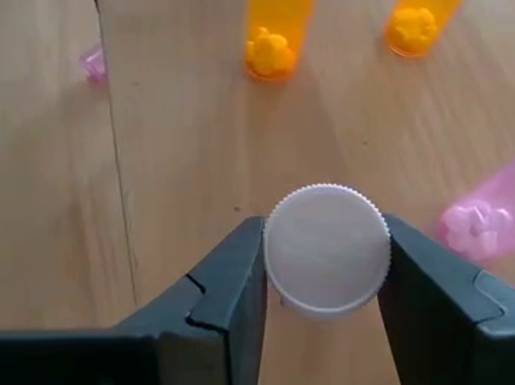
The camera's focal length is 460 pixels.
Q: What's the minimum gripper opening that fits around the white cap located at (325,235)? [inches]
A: It measures about 1.0 inches.
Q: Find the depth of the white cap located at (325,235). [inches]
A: That's 3.5 inches.
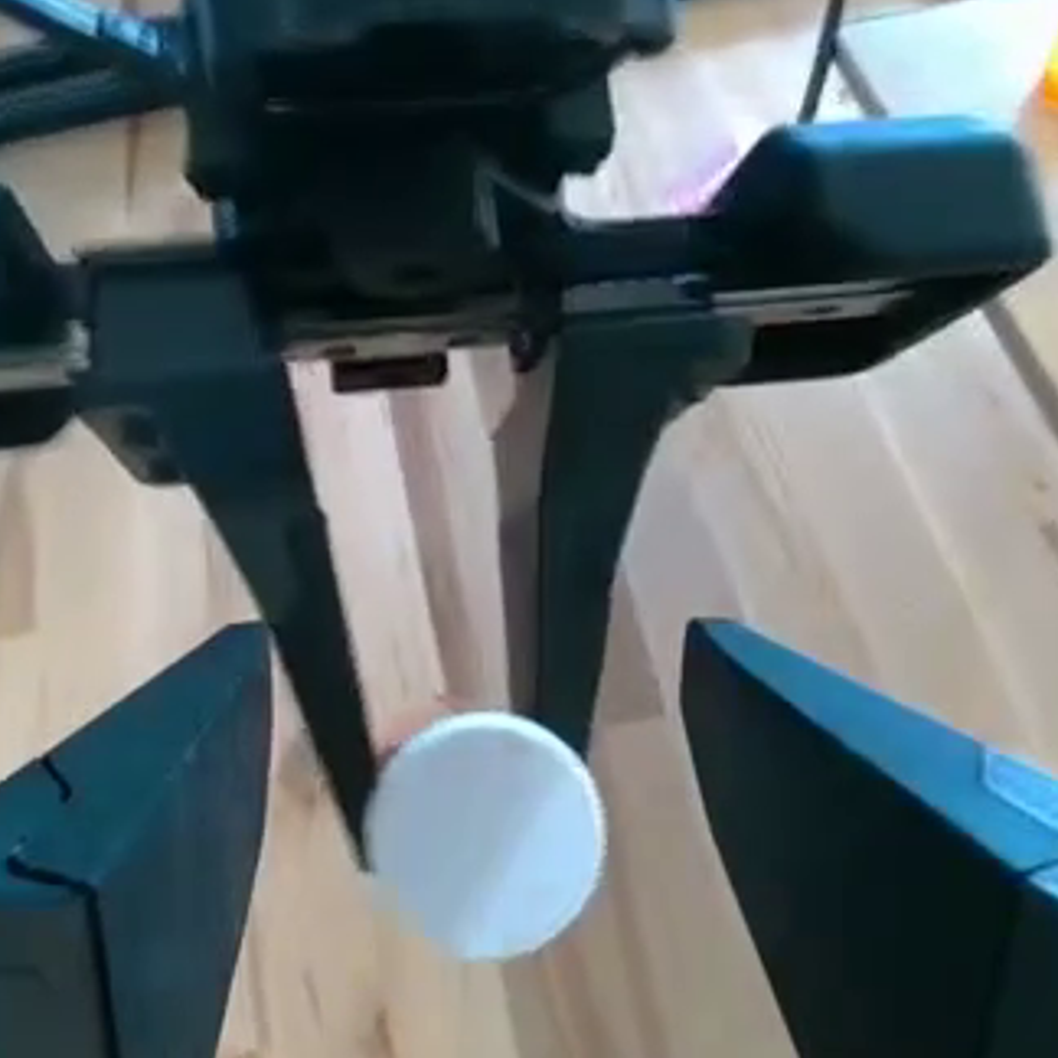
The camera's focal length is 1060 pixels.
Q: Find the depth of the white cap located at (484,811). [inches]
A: That's 4.6 inches.
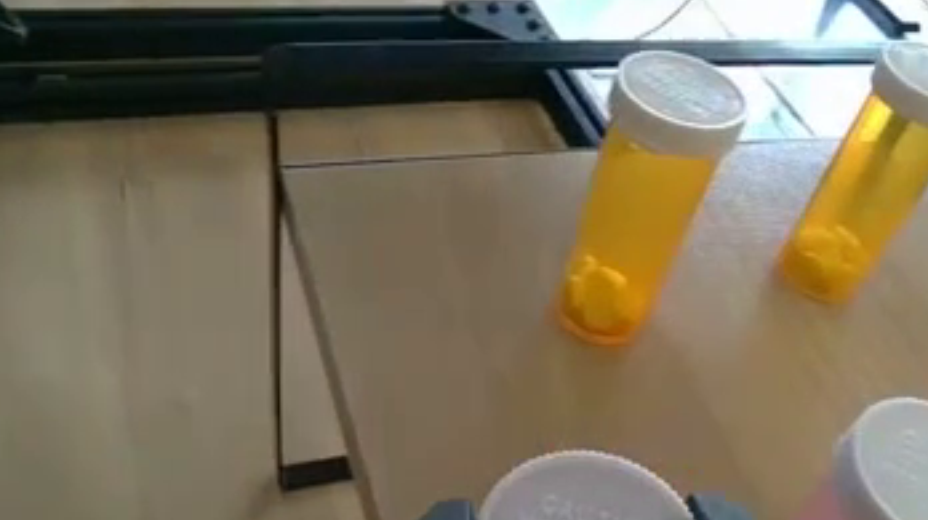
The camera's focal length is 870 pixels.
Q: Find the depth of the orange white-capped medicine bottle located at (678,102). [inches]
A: That's 6.3 inches.
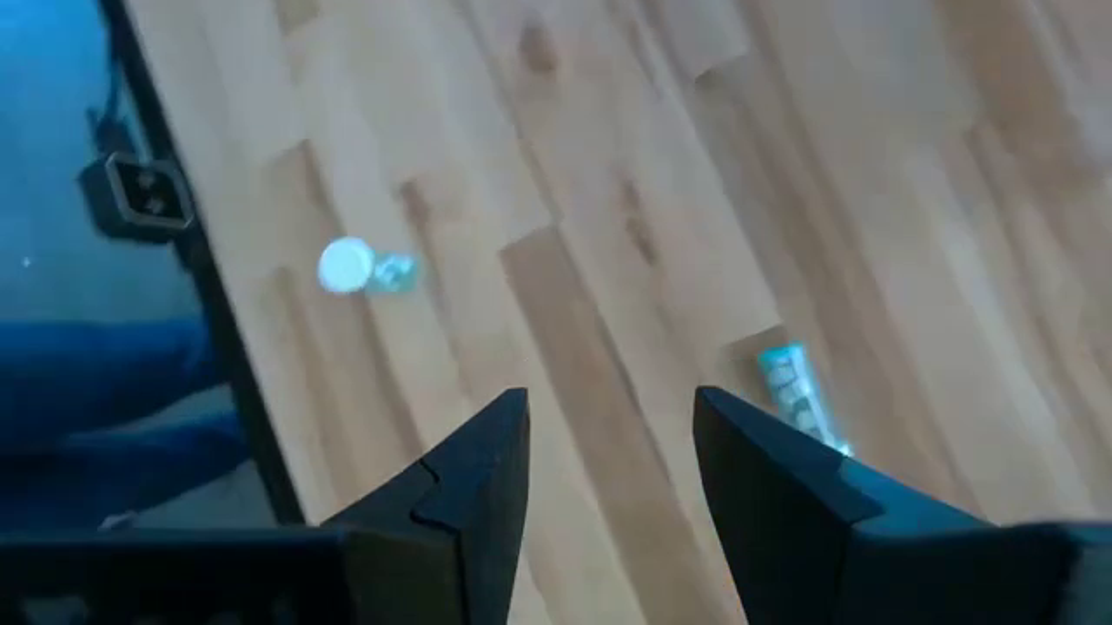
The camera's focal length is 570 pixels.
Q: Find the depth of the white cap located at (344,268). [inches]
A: That's 11.3 inches.
